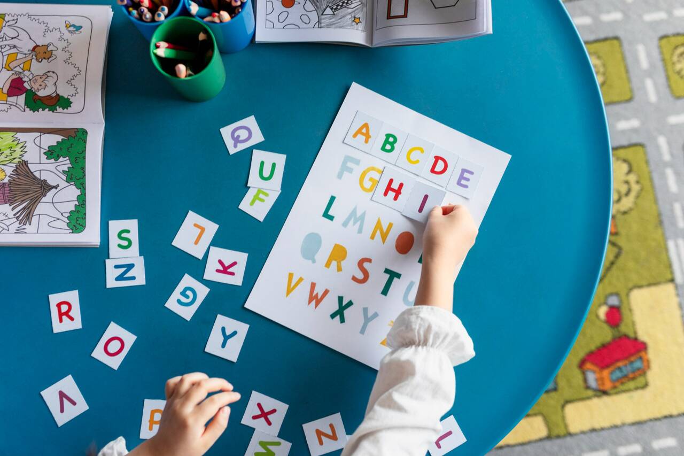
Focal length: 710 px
the ruffled cuff @ 432,333 z distance from camera ... 29.6 inches
Euclidean the ruffled cuff @ 432,333–the green pencil cup @ 201,78 ... 14.6 inches
measured depth of the green pencil cup @ 201,78 ... 30.8 inches
Euclidean the spot at pixel 532,342–the colored pencil @ 175,54 ... 20.0 inches
the colored pencil @ 175,54 depth from viewpoint ... 30.4 inches
depth of the spot at pixel 532,342 ... 31.7 inches
